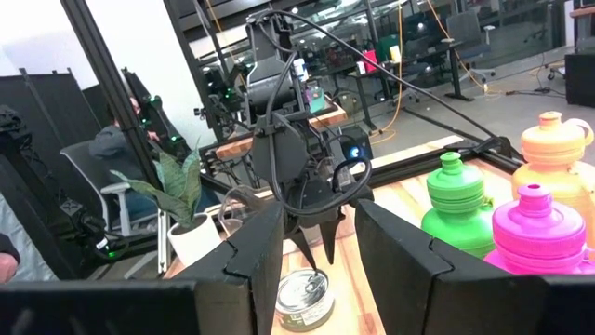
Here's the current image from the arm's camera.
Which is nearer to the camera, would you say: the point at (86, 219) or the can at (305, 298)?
The can at (305, 298).
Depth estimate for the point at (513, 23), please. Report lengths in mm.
4222mm.
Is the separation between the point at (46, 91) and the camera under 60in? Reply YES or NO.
NO.
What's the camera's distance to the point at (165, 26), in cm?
275.4cm.
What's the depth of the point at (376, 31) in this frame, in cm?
407.5cm.
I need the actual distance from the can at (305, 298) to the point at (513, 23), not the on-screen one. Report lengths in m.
5.371m.
